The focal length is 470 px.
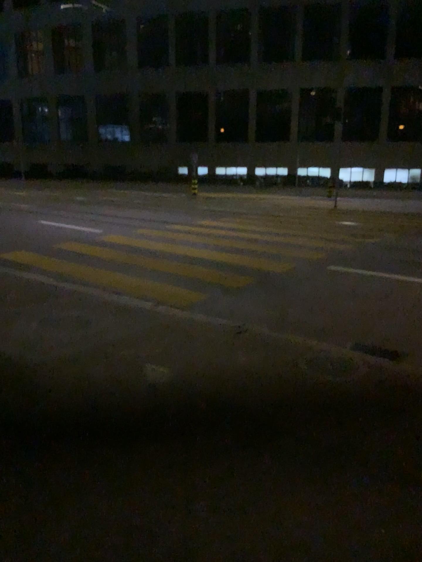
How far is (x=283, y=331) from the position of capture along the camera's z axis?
14.5ft

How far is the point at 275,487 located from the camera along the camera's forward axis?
7.26 ft

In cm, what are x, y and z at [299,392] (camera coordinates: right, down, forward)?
(59, 79, 316)

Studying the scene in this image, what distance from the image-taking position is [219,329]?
4.43m

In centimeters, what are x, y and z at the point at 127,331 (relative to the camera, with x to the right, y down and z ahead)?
(-76, 52, 437)

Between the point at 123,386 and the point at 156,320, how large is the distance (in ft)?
4.66

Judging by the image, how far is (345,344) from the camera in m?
4.07

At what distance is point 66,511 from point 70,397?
112 cm

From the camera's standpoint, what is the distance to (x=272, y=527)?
6.49 feet

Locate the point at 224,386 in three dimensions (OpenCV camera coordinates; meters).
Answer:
(0.10, 0.78, 3.29)

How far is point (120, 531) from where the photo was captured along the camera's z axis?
1954 millimetres

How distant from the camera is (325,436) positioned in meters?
2.62

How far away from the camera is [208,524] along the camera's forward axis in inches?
78.5

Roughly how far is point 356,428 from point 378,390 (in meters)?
0.55

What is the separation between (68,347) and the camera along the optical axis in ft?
13.1
